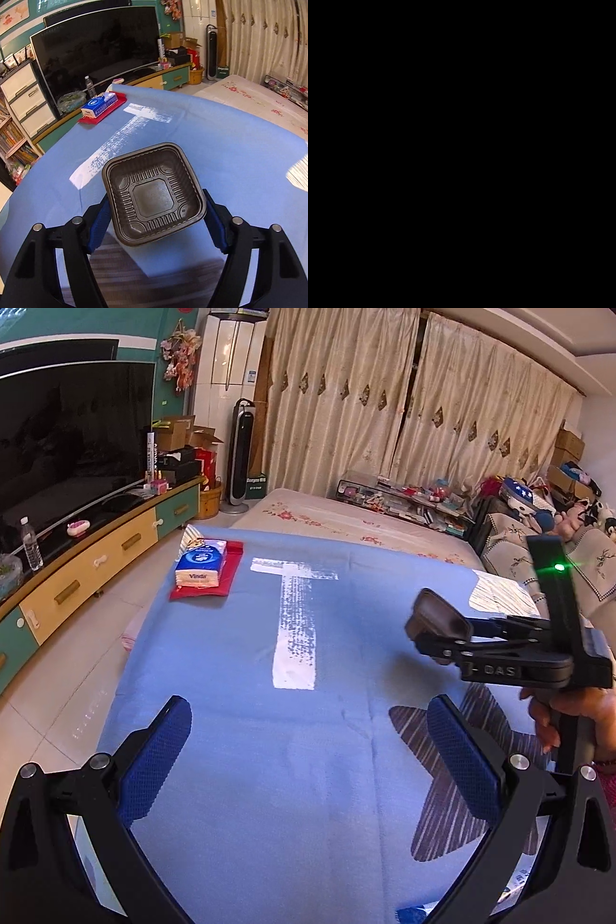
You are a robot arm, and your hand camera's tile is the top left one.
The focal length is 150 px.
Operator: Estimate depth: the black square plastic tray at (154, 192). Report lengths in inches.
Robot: 4.4 in.
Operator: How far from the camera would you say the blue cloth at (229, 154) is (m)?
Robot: 0.191 m.
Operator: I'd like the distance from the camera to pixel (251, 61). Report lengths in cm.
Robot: 159.3 cm.
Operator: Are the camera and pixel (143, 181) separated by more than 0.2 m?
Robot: Nope.
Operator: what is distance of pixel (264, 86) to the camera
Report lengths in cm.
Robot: 150.1 cm.
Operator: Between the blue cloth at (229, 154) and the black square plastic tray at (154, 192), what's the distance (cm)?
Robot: 13.9 cm.
